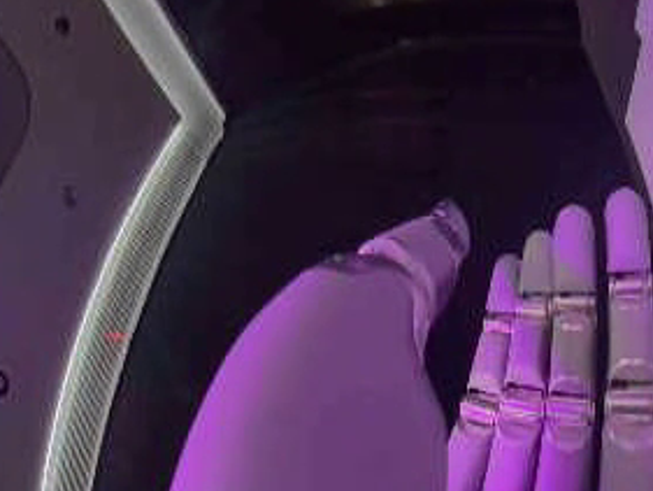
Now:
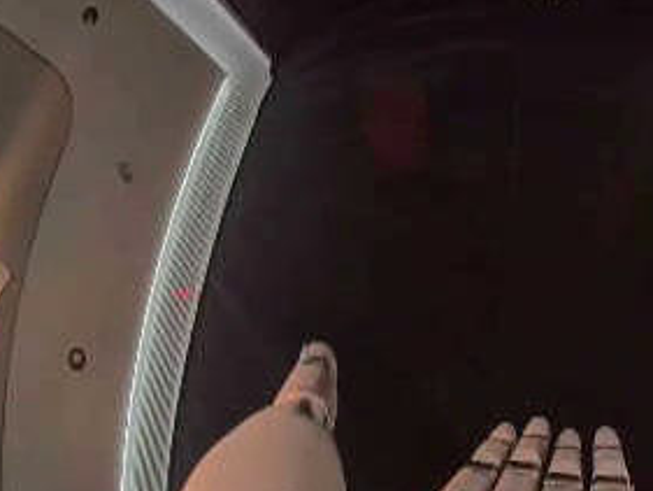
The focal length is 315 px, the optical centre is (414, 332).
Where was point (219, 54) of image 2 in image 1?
[176, 97]
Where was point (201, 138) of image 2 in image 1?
[148, 179]
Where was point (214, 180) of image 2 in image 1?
[156, 224]
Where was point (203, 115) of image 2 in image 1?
[153, 155]
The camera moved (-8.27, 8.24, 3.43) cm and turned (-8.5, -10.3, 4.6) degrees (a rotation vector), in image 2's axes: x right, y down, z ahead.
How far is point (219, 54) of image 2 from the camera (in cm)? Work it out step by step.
Match in image 1: (176, 97)
Lens distortion: too large to triangulate
Estimated depth ≈ 116.0 cm
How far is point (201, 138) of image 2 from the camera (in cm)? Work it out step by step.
Match in image 1: (148, 179)
Lens distortion: too large to triangulate
Estimated depth ≈ 119.5 cm
